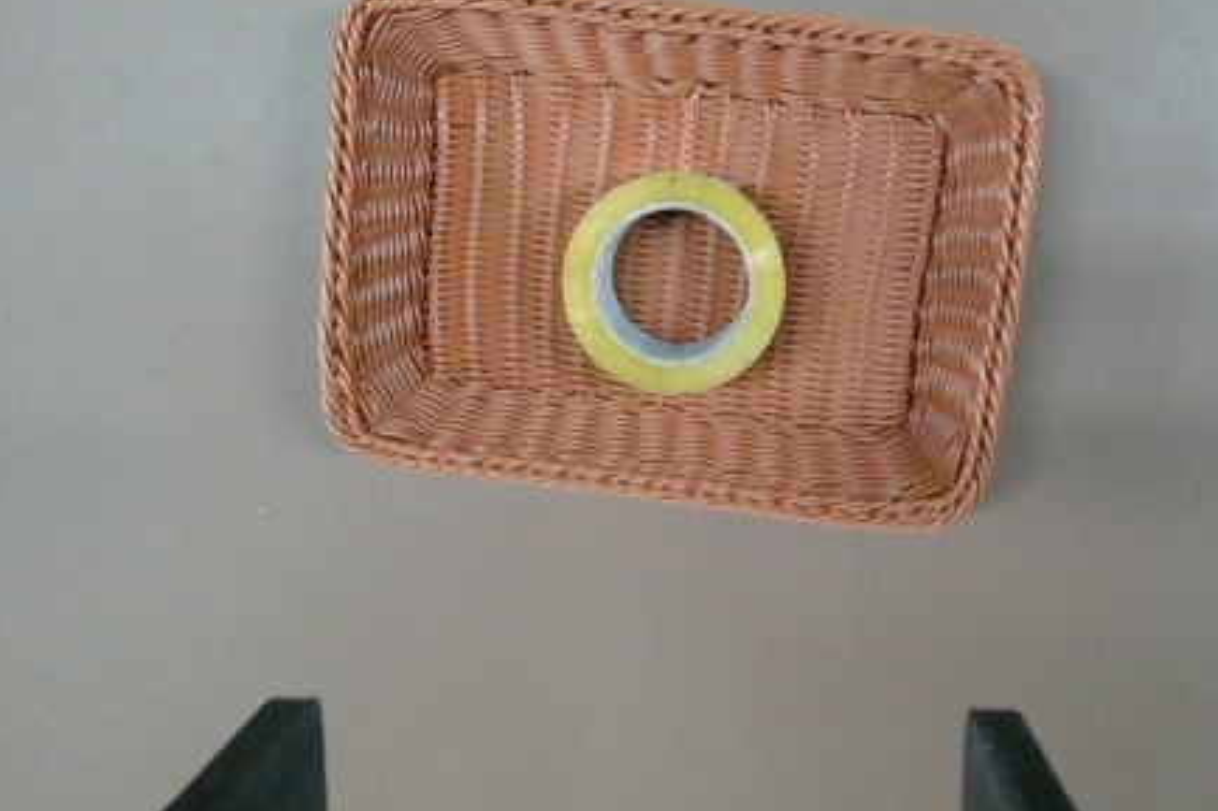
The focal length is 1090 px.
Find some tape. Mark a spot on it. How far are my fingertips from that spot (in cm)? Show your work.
Where the fingertips would meet: at (647, 768), depth ≈ 16.4 cm
Tape: at (767, 282), depth ≈ 54.3 cm
Forward = object depth - fingertip depth = 54.3 - 16.4 = 37.9 cm
Right of the fingertips ≈ 3.6 cm
Down from the fingertips ≈ -10.0 cm
Straight-line distance = √(forward² + right² + down²) = √(37.9² + 3.6² + (-10.0)²) = 39.4 cm
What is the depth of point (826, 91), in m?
0.559
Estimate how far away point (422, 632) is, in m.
0.635
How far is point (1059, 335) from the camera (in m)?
0.594
